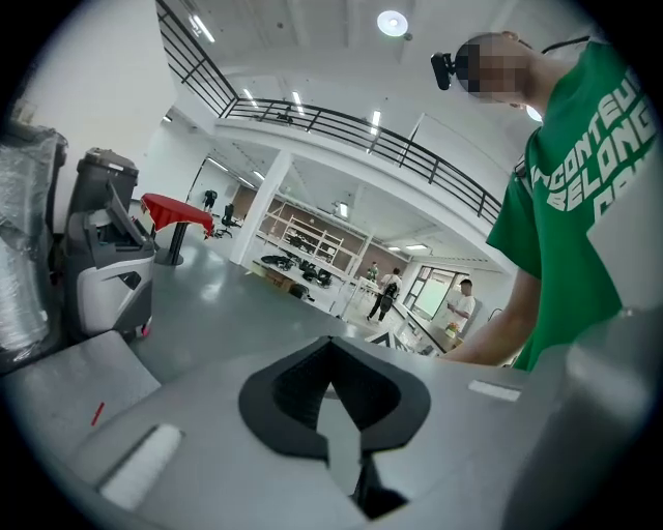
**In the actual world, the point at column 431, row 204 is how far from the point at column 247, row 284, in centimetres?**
335.3cm

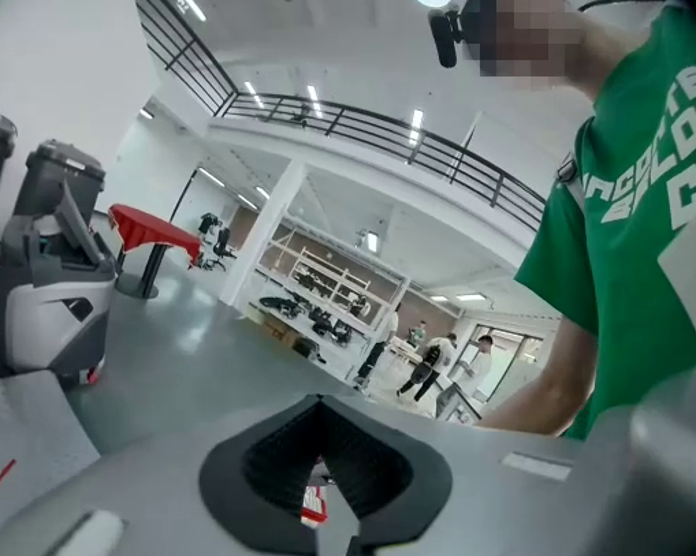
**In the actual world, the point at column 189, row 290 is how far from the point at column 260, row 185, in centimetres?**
416.1cm

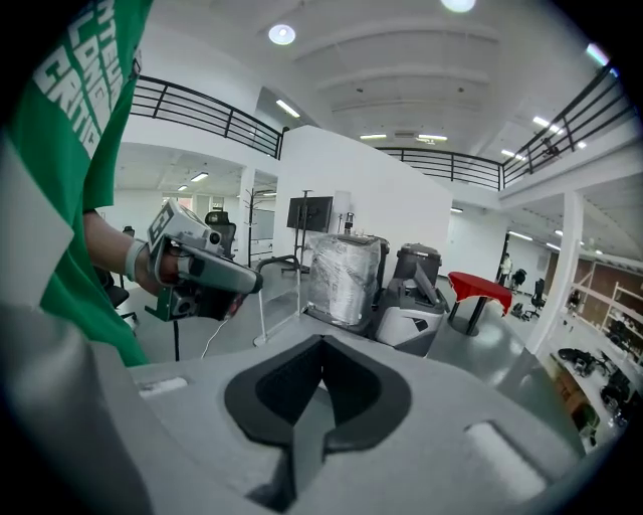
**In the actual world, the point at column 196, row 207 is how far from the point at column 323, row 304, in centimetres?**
866.7cm

